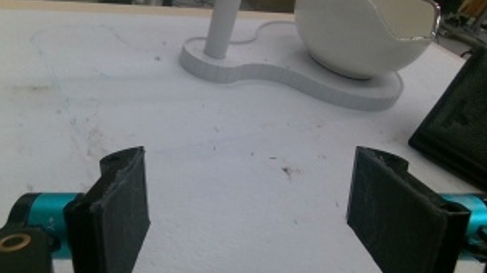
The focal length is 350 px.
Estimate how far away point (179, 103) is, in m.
0.264
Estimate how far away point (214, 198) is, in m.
0.202
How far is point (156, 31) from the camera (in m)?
0.346
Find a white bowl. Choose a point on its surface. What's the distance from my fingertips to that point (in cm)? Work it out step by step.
Where the fingertips would meet: at (248, 191), depth ≈ 11.4 cm
White bowl: at (367, 20), depth ≈ 28.9 cm
Forward = object depth - fingertip depth = 28.9 - 11.4 = 17.5 cm
Right of the fingertips ≈ 11.4 cm
Down from the fingertips ≈ -13.1 cm
Total distance = √(forward² + right² + down²) = √(17.5² + 11.4² + (-13.1)²) = 24.7 cm
